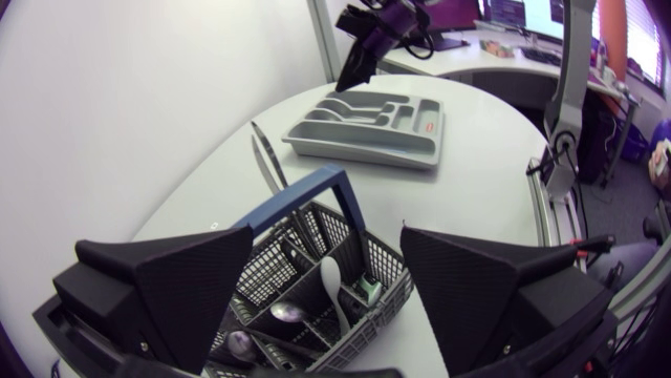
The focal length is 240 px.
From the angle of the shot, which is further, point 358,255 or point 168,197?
point 168,197

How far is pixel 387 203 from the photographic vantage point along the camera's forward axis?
0.414 m

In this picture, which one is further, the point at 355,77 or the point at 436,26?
the point at 436,26

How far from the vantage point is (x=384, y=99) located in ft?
2.175

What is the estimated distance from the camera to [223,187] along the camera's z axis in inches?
22.16

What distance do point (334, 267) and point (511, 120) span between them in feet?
2.092

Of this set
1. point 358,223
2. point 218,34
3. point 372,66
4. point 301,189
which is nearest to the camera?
point 301,189

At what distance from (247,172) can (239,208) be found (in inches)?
4.87

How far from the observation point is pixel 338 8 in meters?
1.382

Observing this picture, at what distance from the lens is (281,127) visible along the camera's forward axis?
73.8 centimetres

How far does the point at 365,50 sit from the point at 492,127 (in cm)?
41.6

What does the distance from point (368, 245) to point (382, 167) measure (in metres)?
0.259

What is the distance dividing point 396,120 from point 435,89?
0.999 feet

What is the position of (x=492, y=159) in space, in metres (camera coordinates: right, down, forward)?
(0.363, -0.027, 0.426)

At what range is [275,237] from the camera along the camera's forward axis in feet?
0.892

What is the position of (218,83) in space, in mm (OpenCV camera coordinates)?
(-375, -307, 733)

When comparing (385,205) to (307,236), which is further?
(385,205)

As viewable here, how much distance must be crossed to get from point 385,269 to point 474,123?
0.490 metres

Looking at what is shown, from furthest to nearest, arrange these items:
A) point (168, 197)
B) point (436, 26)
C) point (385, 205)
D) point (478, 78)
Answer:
point (478, 78) → point (436, 26) → point (168, 197) → point (385, 205)

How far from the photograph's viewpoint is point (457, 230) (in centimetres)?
33.2

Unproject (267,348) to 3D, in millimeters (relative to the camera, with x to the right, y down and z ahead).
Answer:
(-57, 174, 182)

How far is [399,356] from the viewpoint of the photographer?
0.711 ft

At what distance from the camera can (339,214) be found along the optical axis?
0.270m
